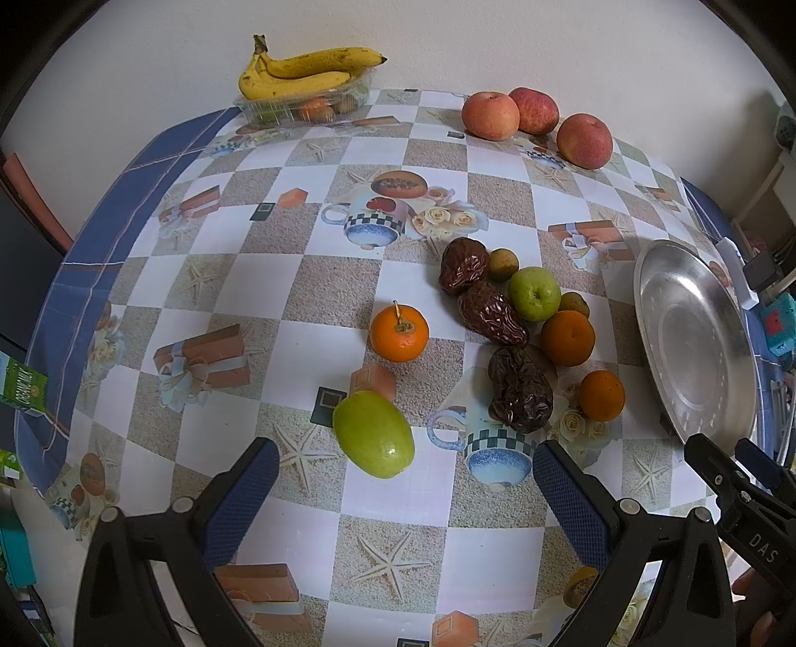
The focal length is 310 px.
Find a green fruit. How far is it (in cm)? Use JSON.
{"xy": [374, 434], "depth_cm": 15.1}
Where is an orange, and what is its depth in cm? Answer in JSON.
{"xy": [567, 333], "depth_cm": 18.0}
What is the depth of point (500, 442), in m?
0.182
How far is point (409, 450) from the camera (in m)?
0.155
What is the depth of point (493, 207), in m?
0.255
